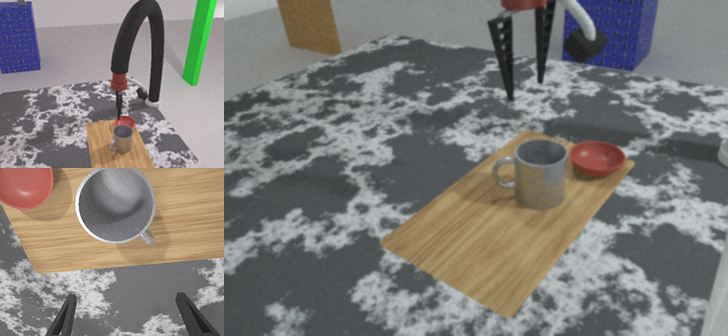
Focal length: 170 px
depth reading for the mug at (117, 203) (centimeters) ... 25.3
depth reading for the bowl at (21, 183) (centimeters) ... 24.2
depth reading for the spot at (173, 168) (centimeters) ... 22.8
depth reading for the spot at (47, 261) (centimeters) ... 32.1
